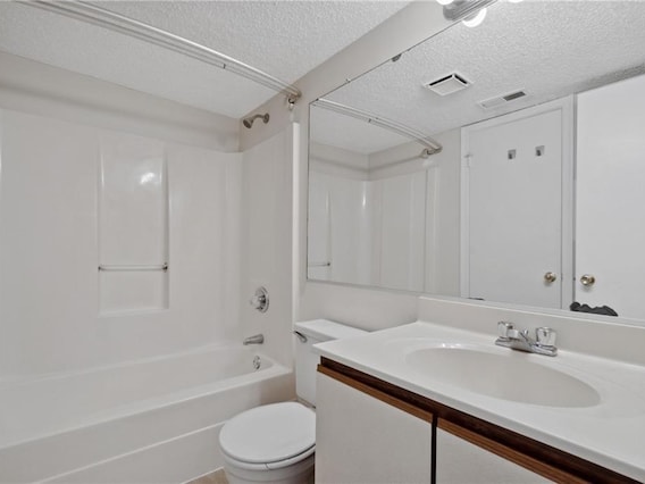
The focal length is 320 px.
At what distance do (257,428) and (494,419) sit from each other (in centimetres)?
103

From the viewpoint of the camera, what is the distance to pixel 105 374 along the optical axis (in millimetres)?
2050

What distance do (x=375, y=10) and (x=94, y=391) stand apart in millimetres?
2647

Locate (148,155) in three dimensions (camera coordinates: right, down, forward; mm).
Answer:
(-1242, -618, 2272)

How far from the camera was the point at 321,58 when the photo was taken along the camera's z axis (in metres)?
1.85

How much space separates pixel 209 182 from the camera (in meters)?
2.55

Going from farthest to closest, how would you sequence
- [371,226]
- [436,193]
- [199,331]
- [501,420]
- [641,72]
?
[199,331], [371,226], [436,193], [641,72], [501,420]

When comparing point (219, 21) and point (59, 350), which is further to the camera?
point (59, 350)

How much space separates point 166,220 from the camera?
237 centimetres

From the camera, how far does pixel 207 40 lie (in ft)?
5.59

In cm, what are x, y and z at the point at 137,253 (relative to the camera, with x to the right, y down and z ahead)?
(-130, 8, 225)

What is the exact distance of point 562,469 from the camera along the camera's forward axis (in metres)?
0.54

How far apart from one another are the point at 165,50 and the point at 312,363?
1.89 meters

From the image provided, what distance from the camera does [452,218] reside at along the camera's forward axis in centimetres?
132

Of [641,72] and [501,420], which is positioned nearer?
[501,420]

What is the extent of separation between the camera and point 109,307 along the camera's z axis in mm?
2143

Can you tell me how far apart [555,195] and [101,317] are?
252 centimetres

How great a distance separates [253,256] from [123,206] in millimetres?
959

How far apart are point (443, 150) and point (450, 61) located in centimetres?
35

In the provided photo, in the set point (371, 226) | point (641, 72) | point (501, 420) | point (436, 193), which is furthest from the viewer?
point (371, 226)

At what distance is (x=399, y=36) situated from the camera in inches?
58.5

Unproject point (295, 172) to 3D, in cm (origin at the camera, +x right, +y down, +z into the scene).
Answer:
(-17, -45, 207)
